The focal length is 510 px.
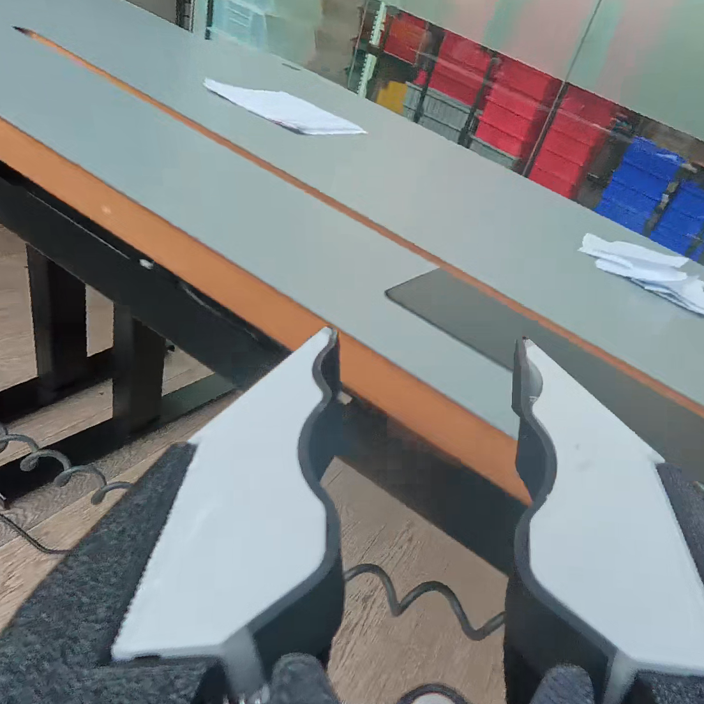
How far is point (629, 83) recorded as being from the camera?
2.002m

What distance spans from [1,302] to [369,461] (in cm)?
141.6

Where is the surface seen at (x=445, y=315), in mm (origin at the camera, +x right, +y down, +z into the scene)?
(68, -24, 350)

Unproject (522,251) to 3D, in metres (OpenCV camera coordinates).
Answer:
(0.185, -0.105, 0.535)

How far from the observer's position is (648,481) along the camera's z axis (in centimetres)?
7.9

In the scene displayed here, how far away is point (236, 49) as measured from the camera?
1.028 meters

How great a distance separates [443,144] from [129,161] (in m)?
0.647

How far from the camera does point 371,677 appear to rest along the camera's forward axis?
85.5 cm

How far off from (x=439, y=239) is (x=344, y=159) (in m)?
0.191

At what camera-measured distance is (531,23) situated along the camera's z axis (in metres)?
2.122

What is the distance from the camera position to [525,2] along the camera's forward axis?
82.85 inches

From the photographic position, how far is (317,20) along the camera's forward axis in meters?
2.884

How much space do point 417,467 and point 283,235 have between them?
186mm

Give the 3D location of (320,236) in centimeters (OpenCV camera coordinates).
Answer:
(-1.9, -8.5, 40.0)

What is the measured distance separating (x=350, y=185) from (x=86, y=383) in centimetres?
97.2

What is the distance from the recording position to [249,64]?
0.938 meters

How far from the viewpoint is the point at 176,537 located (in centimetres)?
7.9
